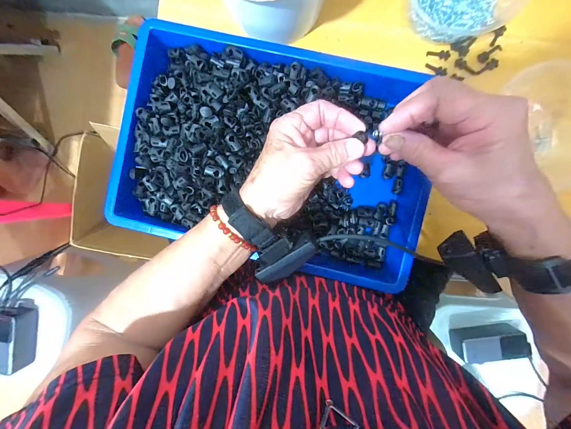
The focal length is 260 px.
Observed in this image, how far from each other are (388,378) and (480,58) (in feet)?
1.329

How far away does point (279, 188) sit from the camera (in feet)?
0.785

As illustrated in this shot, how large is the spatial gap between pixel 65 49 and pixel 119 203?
1016 millimetres

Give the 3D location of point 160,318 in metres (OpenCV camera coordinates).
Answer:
(-0.121, 0.102, 0.251)

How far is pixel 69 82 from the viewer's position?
985 millimetres

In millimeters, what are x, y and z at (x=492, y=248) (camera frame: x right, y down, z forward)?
(192, 32, 240)

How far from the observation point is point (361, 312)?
26.9 centimetres

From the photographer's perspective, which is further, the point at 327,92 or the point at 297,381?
the point at 327,92

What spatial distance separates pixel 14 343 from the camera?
0.561 metres

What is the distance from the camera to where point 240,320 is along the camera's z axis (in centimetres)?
22.5

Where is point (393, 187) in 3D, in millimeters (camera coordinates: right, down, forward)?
(143, -36, 341)

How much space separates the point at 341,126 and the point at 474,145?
0.111 meters

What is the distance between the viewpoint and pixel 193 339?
21.4 centimetres

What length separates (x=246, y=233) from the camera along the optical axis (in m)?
0.247

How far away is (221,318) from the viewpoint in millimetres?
234

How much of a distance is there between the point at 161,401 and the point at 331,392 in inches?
4.63

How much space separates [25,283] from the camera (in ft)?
1.971

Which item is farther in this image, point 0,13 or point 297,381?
point 0,13

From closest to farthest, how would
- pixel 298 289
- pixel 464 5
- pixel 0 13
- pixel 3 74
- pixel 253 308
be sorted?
1. pixel 253 308
2. pixel 298 289
3. pixel 464 5
4. pixel 0 13
5. pixel 3 74

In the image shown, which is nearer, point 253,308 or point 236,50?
point 253,308

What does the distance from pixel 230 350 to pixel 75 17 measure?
4.113 ft

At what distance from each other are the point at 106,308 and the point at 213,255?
0.111 metres

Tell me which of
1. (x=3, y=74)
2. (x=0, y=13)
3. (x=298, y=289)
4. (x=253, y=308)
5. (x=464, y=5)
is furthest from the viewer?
(x=3, y=74)
